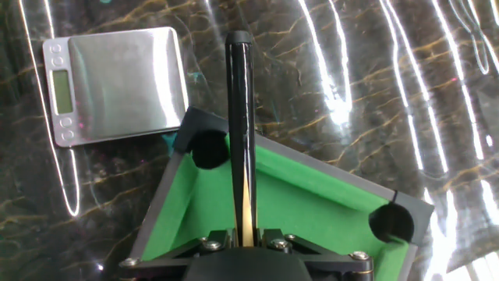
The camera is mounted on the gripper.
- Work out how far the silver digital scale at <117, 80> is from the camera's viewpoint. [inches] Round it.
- Around 13in.
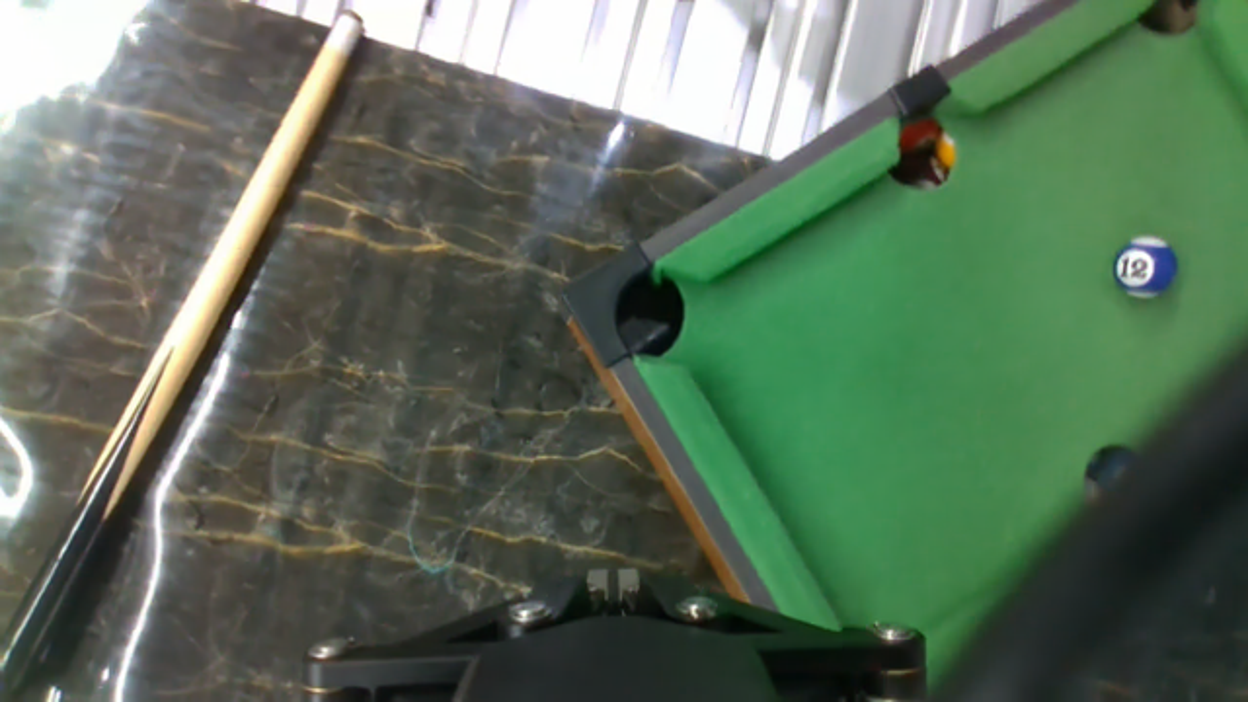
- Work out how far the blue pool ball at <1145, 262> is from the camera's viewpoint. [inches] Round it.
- Around 15in.
